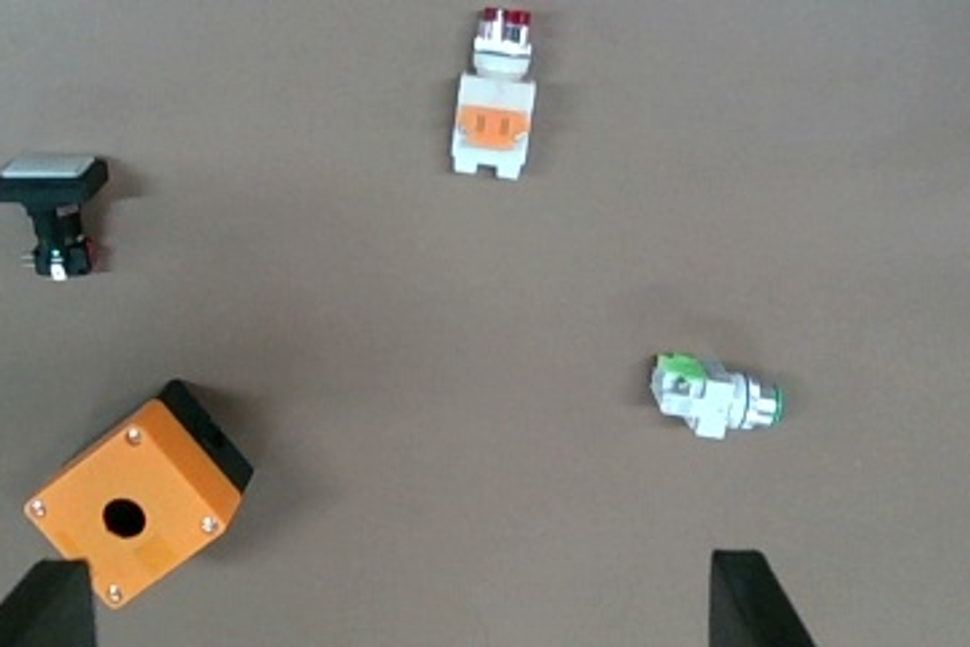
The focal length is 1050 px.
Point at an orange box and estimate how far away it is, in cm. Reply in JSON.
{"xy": [152, 494], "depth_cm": 51.3}
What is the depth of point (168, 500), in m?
0.513
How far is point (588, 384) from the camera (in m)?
0.564
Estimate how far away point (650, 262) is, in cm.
55.0
